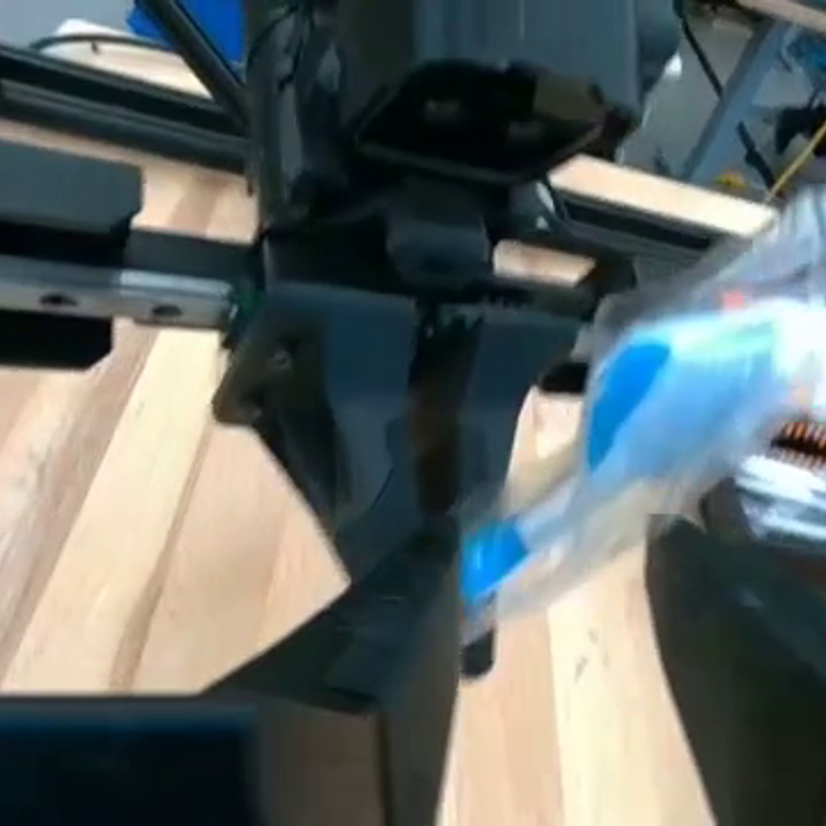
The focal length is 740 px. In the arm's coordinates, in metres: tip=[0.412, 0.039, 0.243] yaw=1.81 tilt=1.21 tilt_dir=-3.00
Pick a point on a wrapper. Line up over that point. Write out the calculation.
Wrapper: pixel (730, 400)
Where the gripper would land: below the image
Gap right in the image: about 0.022 m
Gap up in the image: about 0.014 m
Image right, in the arm's axes = (cos(yaw), sin(yaw)) = (cos(1.81), sin(1.81)) = (-0.237, 0.972)
Image up, in the arm's axes = (-sin(yaw), cos(yaw)) = (-0.972, -0.237)
Move = gap right * image right + gap up * image up = 0.022 * (-0.237, 0.972) + 0.014 * (-0.972, -0.237) = (-0.019, 0.018) m
Goal = tip + move = (0.412, 0.039) + (-0.019, 0.018) = (0.393, 0.057) m
Length of the move = sqrt((-0.019)^2 + 0.018^2) = 0.026 m
Lined up before moving (within 0.02 m)? 0.026 >= 0.02, so no
